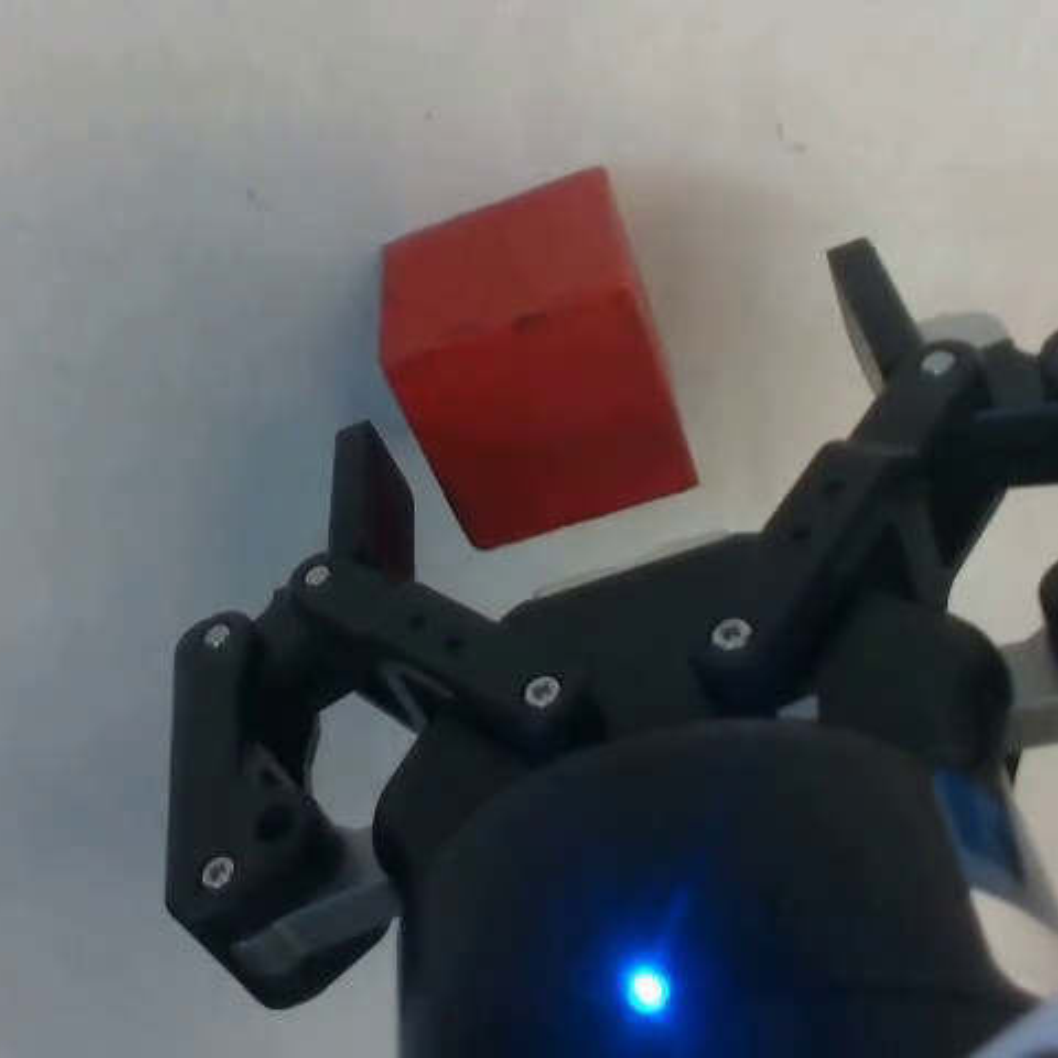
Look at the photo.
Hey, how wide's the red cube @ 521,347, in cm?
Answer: The width across the red cube @ 521,347 works out to 4.8 cm.
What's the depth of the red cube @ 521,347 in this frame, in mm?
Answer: In this image, the depth of the red cube @ 521,347 is roughly 243 mm.
